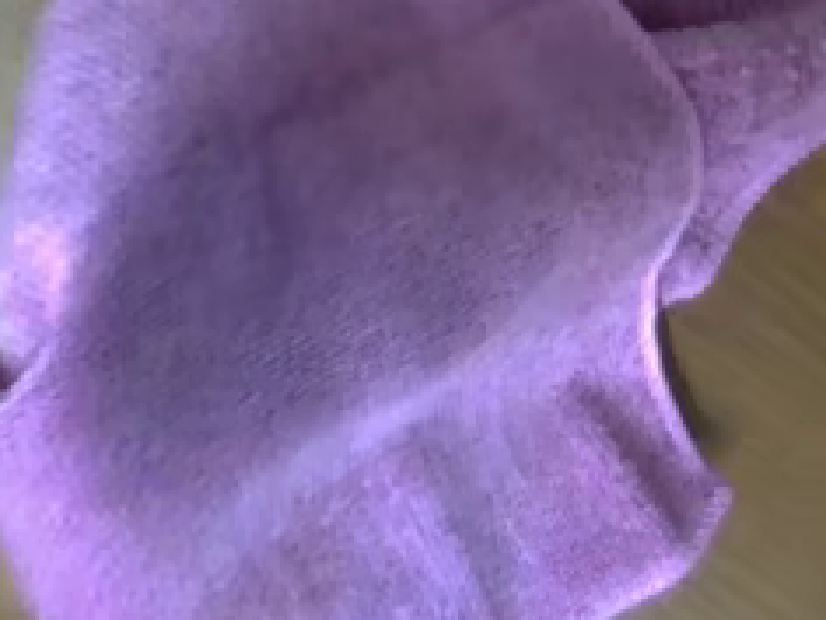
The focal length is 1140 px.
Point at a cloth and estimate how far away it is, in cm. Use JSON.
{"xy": [404, 141], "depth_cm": 21.1}
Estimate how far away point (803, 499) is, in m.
0.274
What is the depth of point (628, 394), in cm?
24.6
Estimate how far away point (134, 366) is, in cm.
20.3
